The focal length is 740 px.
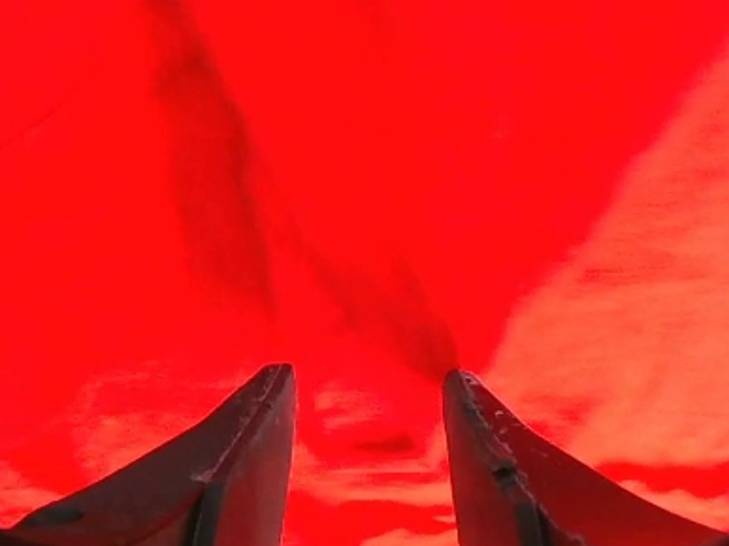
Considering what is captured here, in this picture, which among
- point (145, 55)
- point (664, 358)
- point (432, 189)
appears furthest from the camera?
point (664, 358)

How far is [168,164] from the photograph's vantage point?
0.137 meters

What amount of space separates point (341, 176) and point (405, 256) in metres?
0.023

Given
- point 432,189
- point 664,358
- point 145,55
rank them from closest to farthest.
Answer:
1. point 145,55
2. point 432,189
3. point 664,358

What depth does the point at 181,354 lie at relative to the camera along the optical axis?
0.158 metres

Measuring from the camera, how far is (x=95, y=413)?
6.36 inches

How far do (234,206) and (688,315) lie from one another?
11.4 centimetres

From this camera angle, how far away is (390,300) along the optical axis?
16.0 cm

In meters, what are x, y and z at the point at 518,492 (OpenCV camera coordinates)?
(0.018, 0.026, 0.085)

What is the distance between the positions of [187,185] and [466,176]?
0.055 meters

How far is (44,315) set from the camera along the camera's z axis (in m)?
0.146

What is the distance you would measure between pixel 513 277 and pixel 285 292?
51 millimetres

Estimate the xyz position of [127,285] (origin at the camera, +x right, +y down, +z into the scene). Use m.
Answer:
(-0.047, 0.003, 0.147)

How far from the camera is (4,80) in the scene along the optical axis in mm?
122

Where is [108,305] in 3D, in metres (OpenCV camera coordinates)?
(-0.052, 0.007, 0.148)

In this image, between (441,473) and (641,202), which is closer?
(641,202)

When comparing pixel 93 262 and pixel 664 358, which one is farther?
pixel 664 358

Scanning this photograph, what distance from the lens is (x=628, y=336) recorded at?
180 mm

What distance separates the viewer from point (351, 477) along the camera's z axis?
0.186m

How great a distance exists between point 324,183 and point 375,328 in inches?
1.47

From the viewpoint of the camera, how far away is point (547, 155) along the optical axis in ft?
0.488

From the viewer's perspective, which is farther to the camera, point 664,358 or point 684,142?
point 664,358

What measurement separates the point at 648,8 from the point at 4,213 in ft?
0.406
